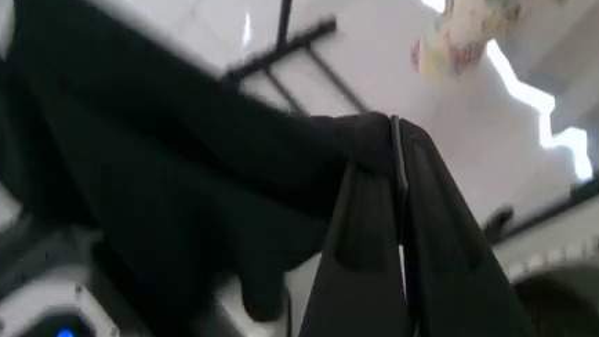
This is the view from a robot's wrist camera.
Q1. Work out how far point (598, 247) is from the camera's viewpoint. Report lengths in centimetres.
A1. 61.6 centimetres

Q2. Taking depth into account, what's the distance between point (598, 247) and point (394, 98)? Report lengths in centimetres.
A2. 69.2 centimetres

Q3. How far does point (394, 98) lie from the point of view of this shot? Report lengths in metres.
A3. 1.207 metres

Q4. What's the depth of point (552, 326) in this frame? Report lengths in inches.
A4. 38.0 inches

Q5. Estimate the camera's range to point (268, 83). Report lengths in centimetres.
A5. 117.3 centimetres

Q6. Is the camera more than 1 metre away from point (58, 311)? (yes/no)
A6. no

